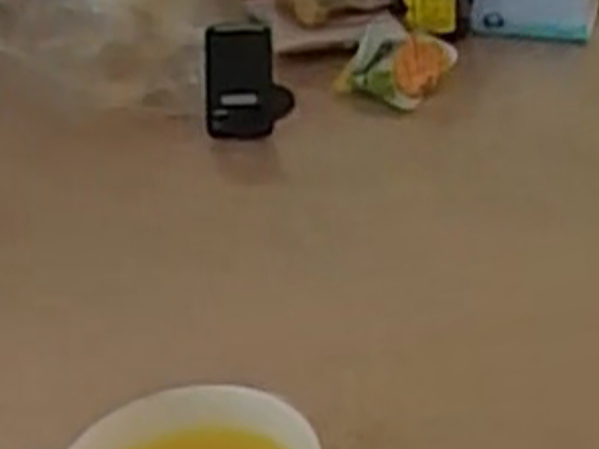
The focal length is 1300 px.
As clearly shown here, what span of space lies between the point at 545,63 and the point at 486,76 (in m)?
0.074

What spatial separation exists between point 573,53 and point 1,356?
0.614 meters

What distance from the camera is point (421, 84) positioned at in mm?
1297

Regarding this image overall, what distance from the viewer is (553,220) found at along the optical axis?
3.740 feet

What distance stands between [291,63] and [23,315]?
0.387 metres

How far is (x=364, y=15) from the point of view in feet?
4.418

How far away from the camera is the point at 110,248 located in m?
1.320

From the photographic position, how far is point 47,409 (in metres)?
1.146

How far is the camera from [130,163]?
126.4cm

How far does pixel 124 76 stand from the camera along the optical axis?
1.211 m

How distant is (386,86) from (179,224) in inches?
9.48

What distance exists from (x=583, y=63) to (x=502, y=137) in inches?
6.50

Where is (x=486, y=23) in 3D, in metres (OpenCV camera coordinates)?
(0.196, -0.213, 1.354)

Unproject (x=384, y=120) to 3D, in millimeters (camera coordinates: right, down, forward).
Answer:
(80, -97, 1221)

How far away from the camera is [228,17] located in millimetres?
1400

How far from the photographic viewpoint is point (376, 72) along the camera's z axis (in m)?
1.274

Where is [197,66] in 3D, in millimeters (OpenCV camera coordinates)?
(-91, -147, 1229)

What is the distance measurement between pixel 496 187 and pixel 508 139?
0.061 m
